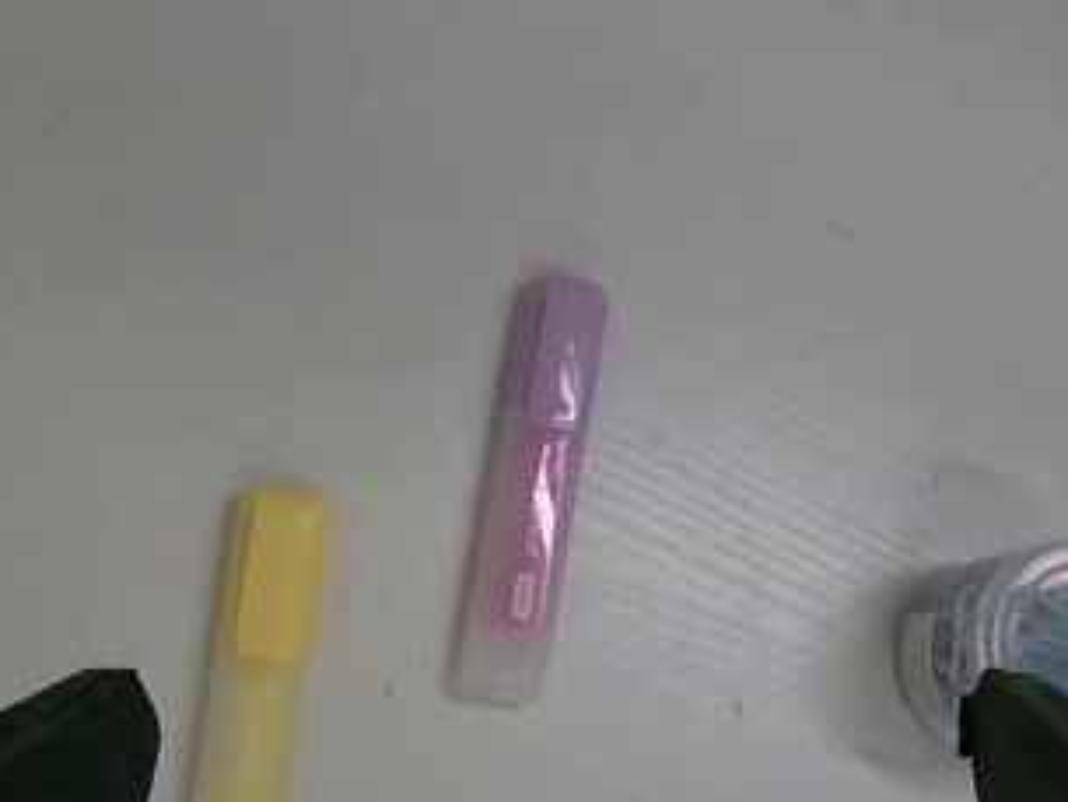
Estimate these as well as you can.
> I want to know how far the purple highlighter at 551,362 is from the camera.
37.3 centimetres
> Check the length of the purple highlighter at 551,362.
11.6 centimetres
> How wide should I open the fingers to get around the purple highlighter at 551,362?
2.6 centimetres
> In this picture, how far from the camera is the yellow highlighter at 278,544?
34.7 centimetres
